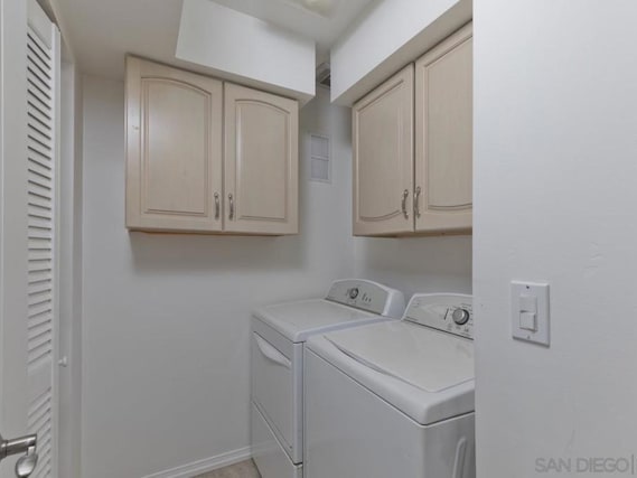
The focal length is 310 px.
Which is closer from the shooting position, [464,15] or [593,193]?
[593,193]

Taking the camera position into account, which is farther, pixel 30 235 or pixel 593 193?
pixel 30 235

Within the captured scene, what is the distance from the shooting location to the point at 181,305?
71.2 inches

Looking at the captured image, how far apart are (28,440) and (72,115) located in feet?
4.40

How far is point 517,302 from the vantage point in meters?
0.63

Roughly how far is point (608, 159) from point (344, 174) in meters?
1.89

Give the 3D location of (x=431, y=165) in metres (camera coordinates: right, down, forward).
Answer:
(0.49, -0.32, 1.33)

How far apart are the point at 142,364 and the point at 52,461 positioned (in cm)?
62

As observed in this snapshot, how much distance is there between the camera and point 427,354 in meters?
1.07

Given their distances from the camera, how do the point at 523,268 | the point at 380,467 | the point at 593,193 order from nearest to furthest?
the point at 593,193
the point at 523,268
the point at 380,467

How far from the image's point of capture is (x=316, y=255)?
2.23 meters

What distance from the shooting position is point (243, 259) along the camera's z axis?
1986mm

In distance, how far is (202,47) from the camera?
1488 millimetres

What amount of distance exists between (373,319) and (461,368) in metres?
0.63

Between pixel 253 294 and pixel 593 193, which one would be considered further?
pixel 253 294

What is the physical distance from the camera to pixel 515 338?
2.10 ft

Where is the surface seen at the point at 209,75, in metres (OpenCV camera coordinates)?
(-0.56, -0.84, 1.60)

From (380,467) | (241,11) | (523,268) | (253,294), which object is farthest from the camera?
(253,294)

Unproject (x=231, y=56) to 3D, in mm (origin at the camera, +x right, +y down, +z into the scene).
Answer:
(-437, -914, 1553)

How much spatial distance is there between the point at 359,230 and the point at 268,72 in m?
0.99

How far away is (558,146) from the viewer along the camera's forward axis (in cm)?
57

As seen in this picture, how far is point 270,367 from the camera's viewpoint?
1.59m

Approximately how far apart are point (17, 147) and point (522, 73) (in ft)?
3.35
